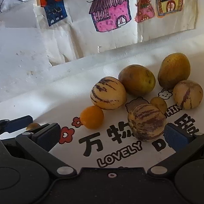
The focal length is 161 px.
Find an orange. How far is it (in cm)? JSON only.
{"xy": [91, 117], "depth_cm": 22.5}
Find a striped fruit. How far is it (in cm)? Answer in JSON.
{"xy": [146, 122], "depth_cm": 18.5}
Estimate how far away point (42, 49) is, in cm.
28.1
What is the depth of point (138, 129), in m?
0.19
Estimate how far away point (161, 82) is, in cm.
26.9
